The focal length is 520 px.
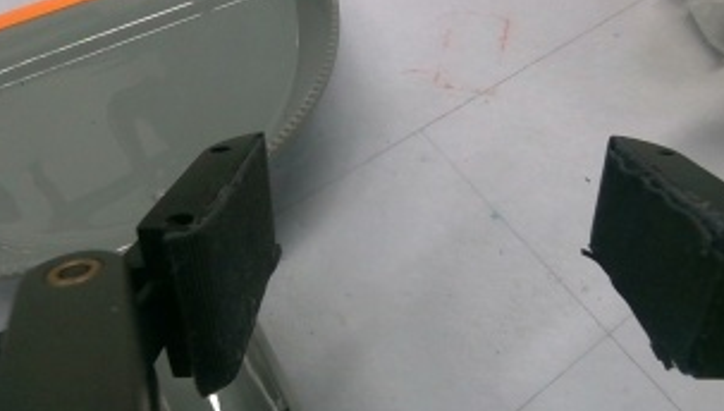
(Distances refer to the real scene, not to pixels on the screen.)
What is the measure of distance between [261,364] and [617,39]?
0.183 meters

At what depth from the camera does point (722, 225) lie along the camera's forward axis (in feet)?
0.238

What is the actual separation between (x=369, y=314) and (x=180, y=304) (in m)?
0.085

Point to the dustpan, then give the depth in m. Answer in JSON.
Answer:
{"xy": [77, 123], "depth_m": 0.197}

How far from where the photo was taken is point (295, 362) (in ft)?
0.495

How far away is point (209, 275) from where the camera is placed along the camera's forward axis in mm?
79

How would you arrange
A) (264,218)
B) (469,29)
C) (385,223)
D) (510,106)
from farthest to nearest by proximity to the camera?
1. (469,29)
2. (510,106)
3. (385,223)
4. (264,218)

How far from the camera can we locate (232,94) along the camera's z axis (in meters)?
0.200

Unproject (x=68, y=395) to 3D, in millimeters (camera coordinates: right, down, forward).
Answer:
(-31, 20, 57)

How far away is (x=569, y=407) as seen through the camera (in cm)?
13.9

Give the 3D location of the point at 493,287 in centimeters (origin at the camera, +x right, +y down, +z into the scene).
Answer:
(4.1, 2.6, 15.8)

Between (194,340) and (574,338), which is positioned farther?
(574,338)

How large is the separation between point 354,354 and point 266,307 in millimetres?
31

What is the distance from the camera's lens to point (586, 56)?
0.662 ft

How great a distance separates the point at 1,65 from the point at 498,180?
0.637 ft

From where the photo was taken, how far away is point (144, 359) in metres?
0.066

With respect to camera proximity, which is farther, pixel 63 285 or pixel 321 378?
pixel 321 378

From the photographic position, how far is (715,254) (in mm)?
73
